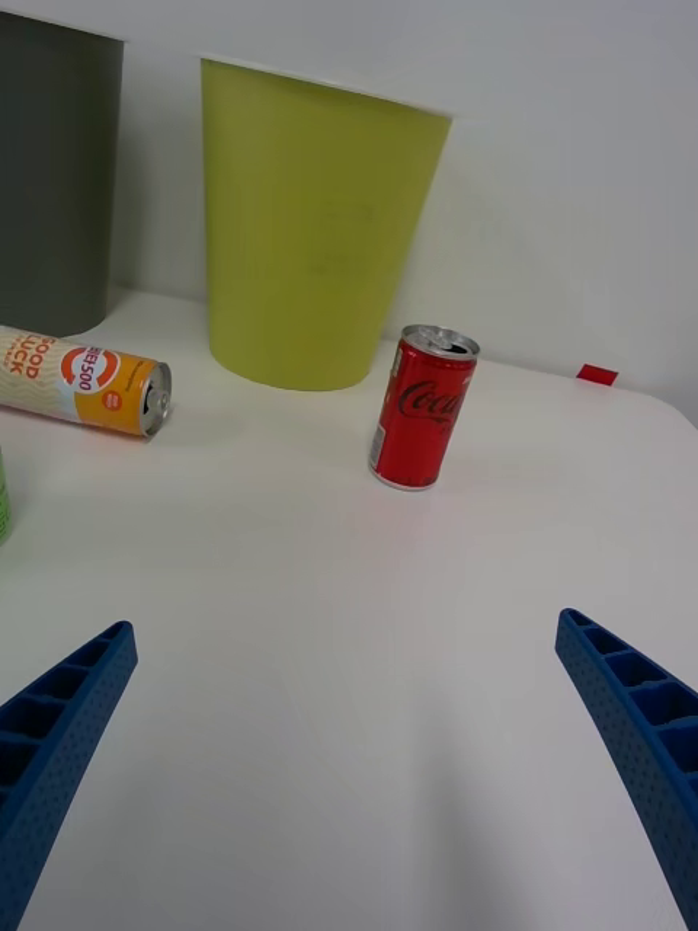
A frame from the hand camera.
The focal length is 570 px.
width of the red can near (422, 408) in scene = 4.8 cm
